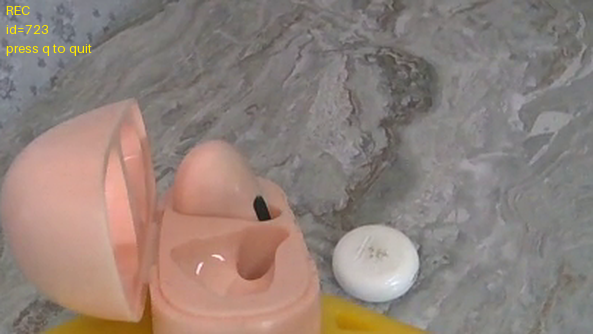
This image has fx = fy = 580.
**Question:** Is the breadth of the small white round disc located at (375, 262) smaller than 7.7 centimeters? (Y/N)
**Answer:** Y.

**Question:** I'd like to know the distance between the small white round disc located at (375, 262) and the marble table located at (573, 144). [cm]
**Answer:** 17.2

